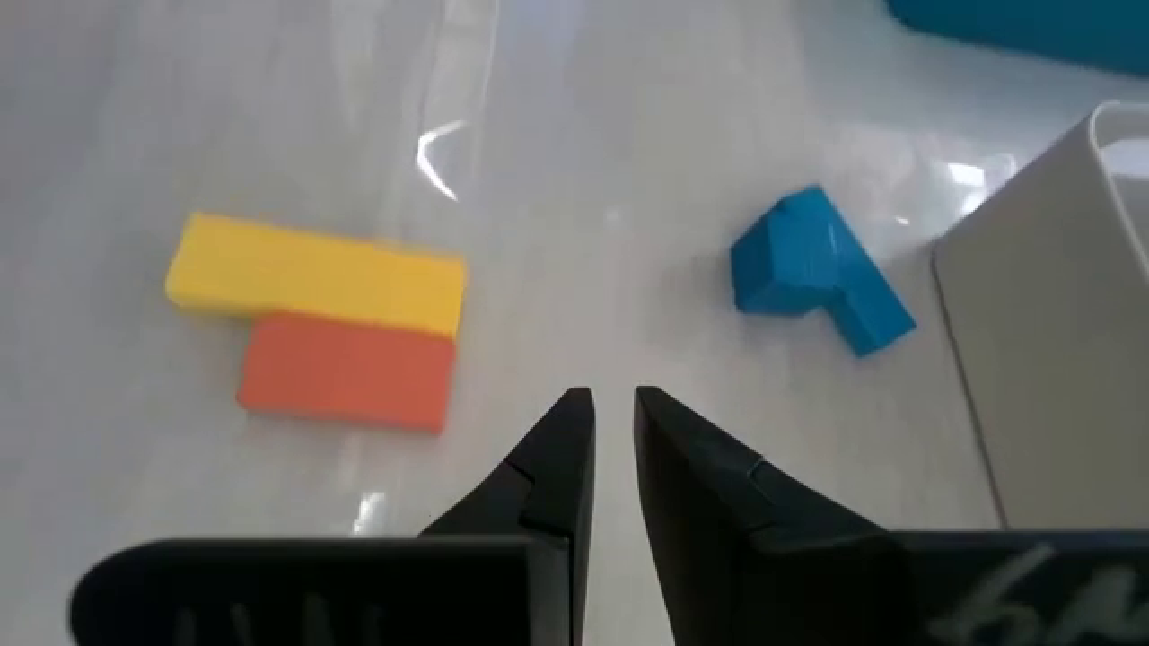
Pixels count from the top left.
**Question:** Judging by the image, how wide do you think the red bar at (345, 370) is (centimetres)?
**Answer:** 2.8 cm

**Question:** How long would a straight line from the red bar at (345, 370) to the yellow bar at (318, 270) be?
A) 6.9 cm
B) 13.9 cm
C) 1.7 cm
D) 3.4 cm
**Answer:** D) 3.4 cm

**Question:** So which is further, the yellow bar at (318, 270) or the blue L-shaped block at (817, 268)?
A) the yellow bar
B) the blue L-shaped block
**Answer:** B) the blue L-shaped block

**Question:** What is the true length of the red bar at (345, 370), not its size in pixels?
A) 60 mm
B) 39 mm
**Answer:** A) 60 mm

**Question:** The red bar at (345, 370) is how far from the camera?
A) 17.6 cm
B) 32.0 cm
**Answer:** A) 17.6 cm

